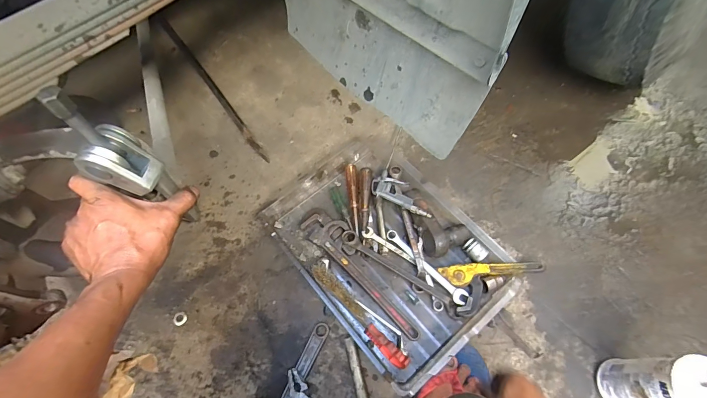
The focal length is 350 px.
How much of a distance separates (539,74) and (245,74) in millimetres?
775

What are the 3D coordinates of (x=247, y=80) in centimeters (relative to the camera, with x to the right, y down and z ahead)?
(-28.4, -31.6, 93.5)

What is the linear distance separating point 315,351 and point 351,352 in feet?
0.221

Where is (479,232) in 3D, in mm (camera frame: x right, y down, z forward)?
(265, 71, 737)

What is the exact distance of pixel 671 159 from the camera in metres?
0.798

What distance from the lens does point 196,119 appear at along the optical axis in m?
0.882

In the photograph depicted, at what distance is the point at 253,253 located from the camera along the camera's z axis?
736mm

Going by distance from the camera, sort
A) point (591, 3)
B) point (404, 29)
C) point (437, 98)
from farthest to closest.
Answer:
point (591, 3), point (437, 98), point (404, 29)

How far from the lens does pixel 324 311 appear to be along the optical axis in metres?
0.682

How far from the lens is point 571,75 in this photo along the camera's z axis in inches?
36.01

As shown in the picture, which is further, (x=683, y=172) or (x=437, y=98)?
(x=683, y=172)

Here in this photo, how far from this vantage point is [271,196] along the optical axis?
0.794m

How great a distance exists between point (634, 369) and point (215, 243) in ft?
2.531

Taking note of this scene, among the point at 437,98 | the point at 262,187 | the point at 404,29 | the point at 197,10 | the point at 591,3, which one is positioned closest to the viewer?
the point at 404,29

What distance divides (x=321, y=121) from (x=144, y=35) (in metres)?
0.441

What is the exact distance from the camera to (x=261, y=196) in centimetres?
79.3

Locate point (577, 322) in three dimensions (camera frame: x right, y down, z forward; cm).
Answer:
(42.6, 23.3, 66.3)

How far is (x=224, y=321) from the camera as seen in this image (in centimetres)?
67.7

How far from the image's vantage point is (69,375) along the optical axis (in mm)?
240

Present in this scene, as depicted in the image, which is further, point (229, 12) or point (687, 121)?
point (229, 12)

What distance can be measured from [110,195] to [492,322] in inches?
25.59

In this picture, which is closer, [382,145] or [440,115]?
[440,115]

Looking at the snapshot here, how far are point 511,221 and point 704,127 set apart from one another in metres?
0.545
